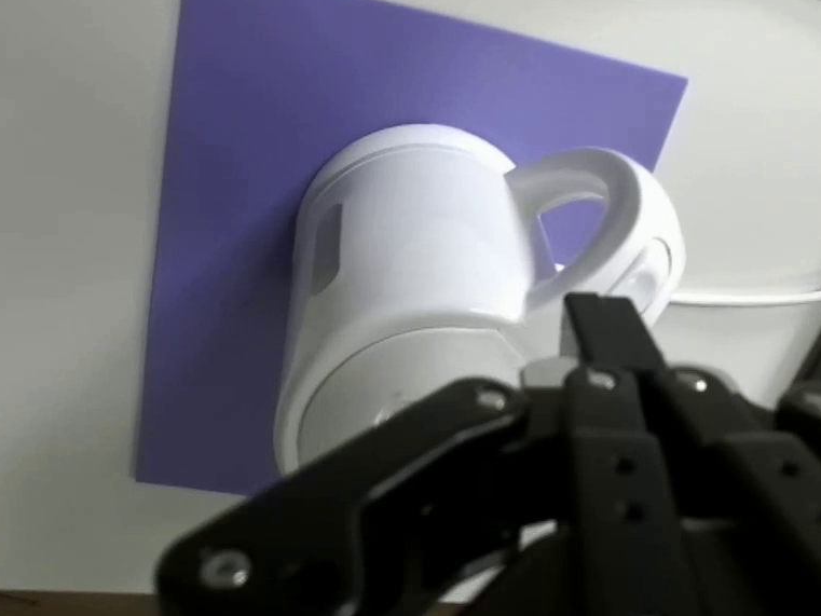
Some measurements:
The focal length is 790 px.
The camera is 40.6 cm above the table.
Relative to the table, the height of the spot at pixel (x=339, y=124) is 0.0 cm.
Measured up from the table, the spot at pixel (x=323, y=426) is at 17.9 cm.
